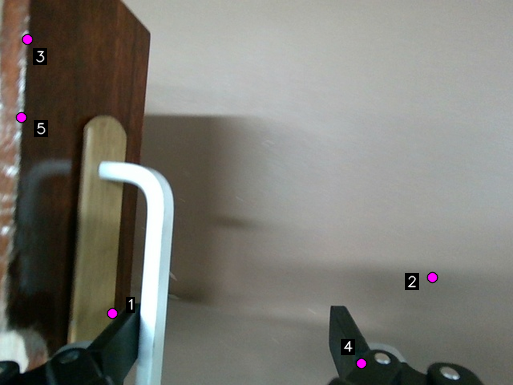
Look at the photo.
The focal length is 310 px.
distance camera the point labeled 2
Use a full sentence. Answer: The point labeled 2 sits 25.2 cm from the camera.
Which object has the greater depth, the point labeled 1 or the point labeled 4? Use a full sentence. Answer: Of the point labeled 1 and the point labeled 4, the one farther from the camera is the point labeled 1.
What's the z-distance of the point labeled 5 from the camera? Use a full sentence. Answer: Along the camera's viewing axis, the point labeled 5 is 11.5 cm out.
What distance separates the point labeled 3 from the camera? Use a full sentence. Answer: The camera is separated from the point labeled 3 by 11.5 cm.
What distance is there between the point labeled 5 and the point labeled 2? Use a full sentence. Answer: As the crow flies, the point labeled 5 to the point labeled 2 is 28.5 cm.
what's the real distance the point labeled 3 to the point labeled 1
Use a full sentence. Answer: The distance separating the point labeled 3 and the point labeled 1 is roughly 12.9 cm.
